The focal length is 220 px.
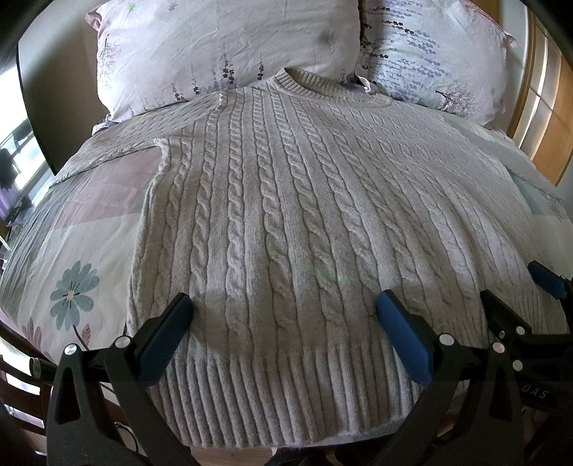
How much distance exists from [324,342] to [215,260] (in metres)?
0.077

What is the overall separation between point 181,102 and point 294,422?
0.466 m

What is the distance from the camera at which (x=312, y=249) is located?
130mm

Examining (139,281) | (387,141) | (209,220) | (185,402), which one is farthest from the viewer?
(387,141)

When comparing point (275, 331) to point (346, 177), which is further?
point (346, 177)

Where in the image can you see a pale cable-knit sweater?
[304, 215]

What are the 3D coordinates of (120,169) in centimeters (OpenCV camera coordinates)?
(-20.1, -8.4, 20.4)

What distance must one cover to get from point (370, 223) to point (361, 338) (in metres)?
0.076

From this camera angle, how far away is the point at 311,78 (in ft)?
1.035

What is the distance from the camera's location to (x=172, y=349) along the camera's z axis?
0.081m

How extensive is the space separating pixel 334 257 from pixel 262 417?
95mm

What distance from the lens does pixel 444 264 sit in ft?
0.396

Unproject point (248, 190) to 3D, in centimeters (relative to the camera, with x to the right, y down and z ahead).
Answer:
(-2.8, -3.6, 16.2)

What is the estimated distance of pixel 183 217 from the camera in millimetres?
147

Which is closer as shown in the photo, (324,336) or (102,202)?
(324,336)

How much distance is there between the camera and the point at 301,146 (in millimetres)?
202

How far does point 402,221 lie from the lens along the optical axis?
5.62 inches

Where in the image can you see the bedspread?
(71, 257)

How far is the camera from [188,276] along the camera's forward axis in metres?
0.120
